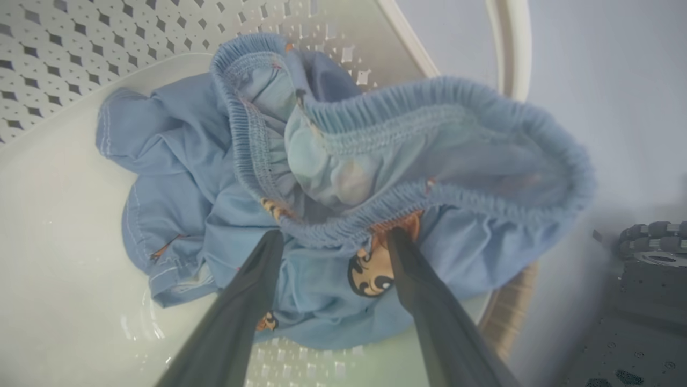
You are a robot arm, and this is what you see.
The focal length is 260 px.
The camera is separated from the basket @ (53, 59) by 117 millimetres.
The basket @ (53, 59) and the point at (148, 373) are 217 millimetres apart.
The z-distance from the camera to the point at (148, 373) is 194 millimetres.
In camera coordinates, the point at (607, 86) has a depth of 346 millimetres.
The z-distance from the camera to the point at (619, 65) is 356 millimetres.
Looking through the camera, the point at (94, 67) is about 136 millimetres away.
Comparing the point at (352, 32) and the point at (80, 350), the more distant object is the point at (80, 350).
